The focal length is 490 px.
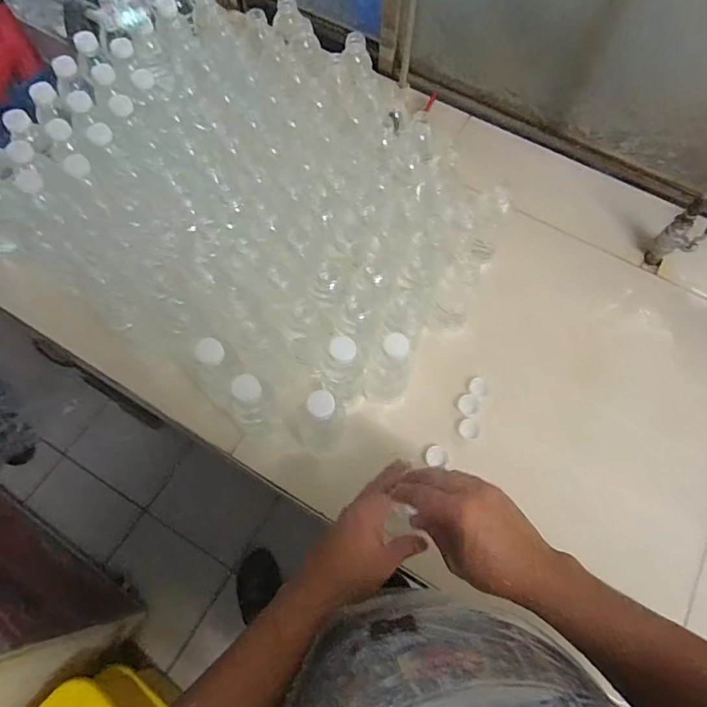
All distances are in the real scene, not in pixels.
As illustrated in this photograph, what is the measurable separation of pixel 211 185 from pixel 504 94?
60.9 centimetres

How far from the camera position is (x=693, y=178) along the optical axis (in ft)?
2.814

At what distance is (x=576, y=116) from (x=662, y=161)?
171 mm

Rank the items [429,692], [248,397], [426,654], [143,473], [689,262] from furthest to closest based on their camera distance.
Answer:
[143,473] → [689,262] → [248,397] → [426,654] → [429,692]

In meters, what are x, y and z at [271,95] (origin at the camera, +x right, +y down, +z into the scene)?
(-0.128, -0.402, 0.759)

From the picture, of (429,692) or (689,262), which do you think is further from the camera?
(689,262)

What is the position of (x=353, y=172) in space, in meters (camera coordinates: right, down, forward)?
(0.000, -0.255, 0.689)

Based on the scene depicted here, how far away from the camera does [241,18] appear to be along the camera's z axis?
0.823m

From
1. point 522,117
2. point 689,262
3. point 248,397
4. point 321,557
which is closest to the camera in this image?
point 321,557

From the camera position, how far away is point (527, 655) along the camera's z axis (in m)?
0.358

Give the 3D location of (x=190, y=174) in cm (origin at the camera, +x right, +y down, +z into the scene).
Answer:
(-22.8, -25.1, 68.2)

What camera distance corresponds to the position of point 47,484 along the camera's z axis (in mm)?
1427

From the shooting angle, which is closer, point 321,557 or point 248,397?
point 321,557

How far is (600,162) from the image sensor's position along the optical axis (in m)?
0.926

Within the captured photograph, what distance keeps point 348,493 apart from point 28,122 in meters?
0.689

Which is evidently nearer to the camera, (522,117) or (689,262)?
(689,262)

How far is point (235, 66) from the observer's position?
2.538ft

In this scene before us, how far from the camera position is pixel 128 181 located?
68.2 centimetres

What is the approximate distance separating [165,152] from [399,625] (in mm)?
675

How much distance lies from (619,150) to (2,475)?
1682mm

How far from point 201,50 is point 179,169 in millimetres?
246

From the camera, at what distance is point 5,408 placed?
1349 millimetres

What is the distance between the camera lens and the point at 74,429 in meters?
1.506
